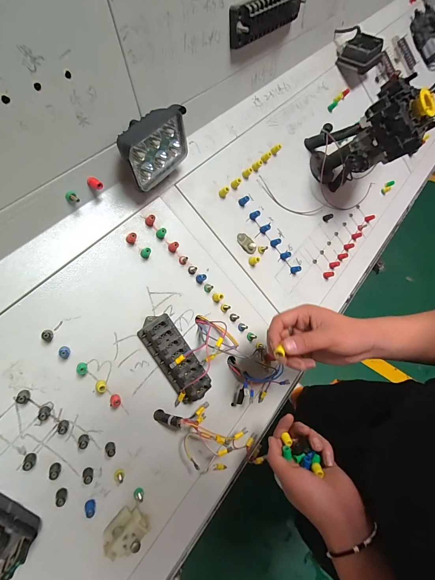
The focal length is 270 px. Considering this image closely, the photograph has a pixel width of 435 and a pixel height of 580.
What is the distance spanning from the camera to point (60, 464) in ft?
1.123

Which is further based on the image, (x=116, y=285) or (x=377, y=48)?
(x=377, y=48)

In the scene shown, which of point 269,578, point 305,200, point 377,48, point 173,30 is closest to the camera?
point 173,30

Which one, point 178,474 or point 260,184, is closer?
point 178,474

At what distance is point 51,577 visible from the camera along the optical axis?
334mm

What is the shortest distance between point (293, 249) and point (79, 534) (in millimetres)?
561

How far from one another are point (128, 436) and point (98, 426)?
0.046m

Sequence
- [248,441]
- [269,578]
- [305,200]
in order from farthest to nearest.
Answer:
[269,578] → [305,200] → [248,441]

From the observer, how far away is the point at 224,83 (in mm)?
485

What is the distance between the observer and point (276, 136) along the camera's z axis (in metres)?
0.572

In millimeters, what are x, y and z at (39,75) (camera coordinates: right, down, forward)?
(-181, -218, 275)

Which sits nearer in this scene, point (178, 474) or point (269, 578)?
point (178, 474)

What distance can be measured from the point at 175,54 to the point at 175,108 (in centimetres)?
8.4

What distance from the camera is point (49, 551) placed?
33.6 centimetres

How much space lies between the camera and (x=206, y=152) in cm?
48.3

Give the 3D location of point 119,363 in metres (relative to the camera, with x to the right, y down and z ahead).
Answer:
(-0.140, 0.105, 0.386)

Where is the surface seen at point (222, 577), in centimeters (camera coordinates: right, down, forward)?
(2.2, 119.9, 112.9)

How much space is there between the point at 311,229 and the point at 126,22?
452 millimetres

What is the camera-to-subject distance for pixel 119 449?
14.81 inches

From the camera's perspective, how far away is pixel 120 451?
1.236ft

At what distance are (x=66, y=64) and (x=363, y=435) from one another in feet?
2.135

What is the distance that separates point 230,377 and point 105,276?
0.265 meters

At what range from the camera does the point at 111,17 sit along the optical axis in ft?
0.985
